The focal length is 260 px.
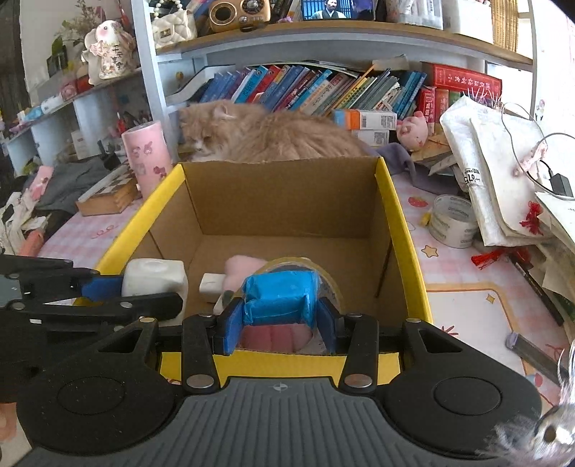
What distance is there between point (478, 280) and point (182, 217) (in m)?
0.39

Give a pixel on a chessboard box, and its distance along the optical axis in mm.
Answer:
(108, 196), 489 mm

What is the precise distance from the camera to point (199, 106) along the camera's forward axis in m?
0.46

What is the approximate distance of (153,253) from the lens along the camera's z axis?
25.7 centimetres

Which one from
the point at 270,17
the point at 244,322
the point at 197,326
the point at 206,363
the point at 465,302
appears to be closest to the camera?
the point at 206,363

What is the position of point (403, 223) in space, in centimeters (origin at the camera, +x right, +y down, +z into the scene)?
(9.1, -1.1, 18.0)

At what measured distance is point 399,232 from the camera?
18.4 cm

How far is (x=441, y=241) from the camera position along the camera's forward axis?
13.30 inches

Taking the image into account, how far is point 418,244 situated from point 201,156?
0.42 m

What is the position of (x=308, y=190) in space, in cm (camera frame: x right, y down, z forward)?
(3.4, -5.5, 30.2)

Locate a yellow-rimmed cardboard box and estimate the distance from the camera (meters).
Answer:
(392, 201), 0.210 meters

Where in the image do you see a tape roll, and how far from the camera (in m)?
(451, 221), 0.317 m

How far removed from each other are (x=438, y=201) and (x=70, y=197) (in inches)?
32.69

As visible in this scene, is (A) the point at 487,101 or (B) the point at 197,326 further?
(A) the point at 487,101

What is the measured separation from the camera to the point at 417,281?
0.468 feet

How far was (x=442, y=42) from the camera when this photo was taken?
40.7 centimetres

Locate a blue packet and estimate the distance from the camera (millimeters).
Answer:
[279, 296], 132 millimeters

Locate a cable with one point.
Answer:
[561,185]

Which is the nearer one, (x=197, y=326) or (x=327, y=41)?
(x=197, y=326)

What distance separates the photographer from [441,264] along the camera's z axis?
1.008 feet

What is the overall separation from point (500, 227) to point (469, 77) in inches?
18.01

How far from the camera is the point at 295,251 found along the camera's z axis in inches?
13.29
